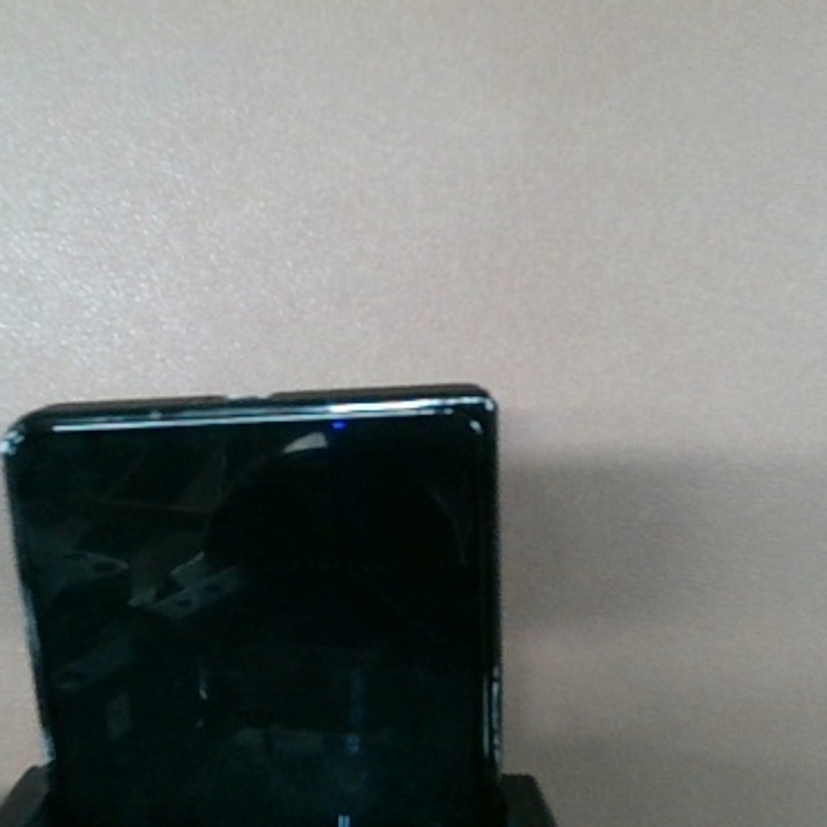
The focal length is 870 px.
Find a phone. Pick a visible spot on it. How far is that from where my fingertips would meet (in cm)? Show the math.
Where the fingertips would meet: at (282, 804), depth ≈ 16.4 cm
Phone: at (263, 577), depth ≈ 13.3 cm
Forward = object depth − fingertip depth = 13.3 − 16.4 = -3.1 cm
Right of the fingertips ≈ -0.1 cm
Down from the fingertips ≈ -4.7 cm
Straight-line distance = √(forward² + right² + down²) = √((-3.1)² + (-0.1)² + (-4.7)²) = 5.6 cm
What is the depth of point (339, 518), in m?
0.13
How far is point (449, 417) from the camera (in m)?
0.13
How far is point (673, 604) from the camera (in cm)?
16.2
